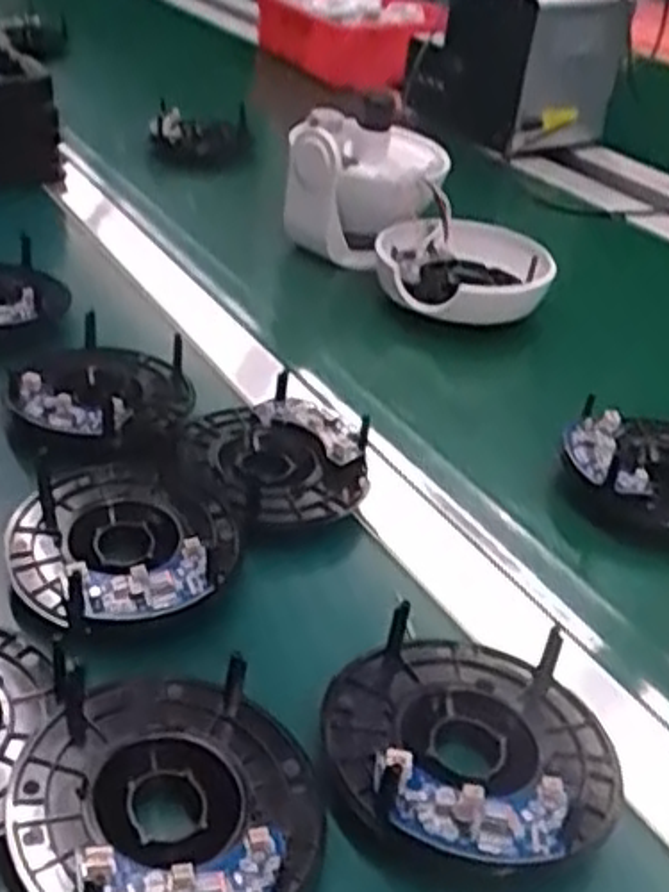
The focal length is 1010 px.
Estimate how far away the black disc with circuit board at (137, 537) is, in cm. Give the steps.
Edge pixels: (4, 546), (241, 546)
Actual span ~ 10.2 cm
Span in the image = 241 - 4 = 237 px
Depth = focal length * actual span / span in the image = 1010 * 10.2 / 237 = 43.5 cm
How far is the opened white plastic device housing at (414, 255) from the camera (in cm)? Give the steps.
Edge pixels: (294, 125), (513, 322)
Actual span ~ 21.0 cm
Span in the image = sqrt((513 - 294)**2 + (322 - 125)**2) = 295 px
Depth = focal length * actual span / span in the image = 1010 * 21.0 / 295 = 71.9 cm
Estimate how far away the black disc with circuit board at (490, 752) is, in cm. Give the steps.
Edge pixels: (320, 747), (614, 747)
Actual span ~ 10.4 cm
Span in the image = 614 - 320 = 294 px
Depth = focal length * actual span / span in the image = 1010 * 10.4 / 294 = 35.7 cm
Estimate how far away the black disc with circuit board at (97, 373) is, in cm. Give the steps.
Edge pixels: (6, 391), (194, 391)
Actual span ~ 10.0 cm
Span in the image = 194 - 6 = 188 px
Depth = focal length * actual span / span in the image = 1010 * 10.0 / 188 = 53.7 cm
